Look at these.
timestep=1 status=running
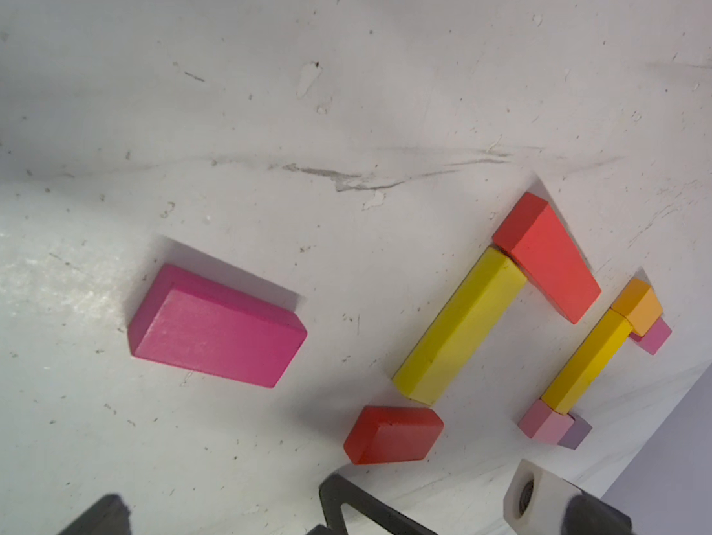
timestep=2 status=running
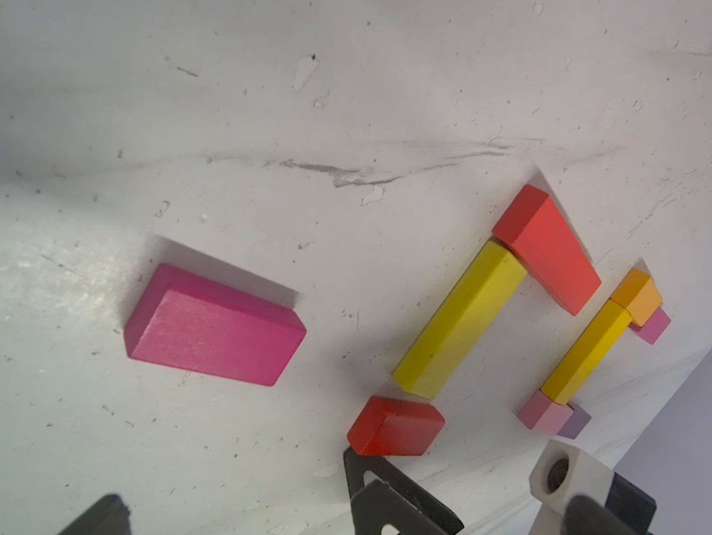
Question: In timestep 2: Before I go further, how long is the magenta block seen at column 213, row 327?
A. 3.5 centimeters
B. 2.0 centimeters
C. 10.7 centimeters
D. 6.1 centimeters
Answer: D

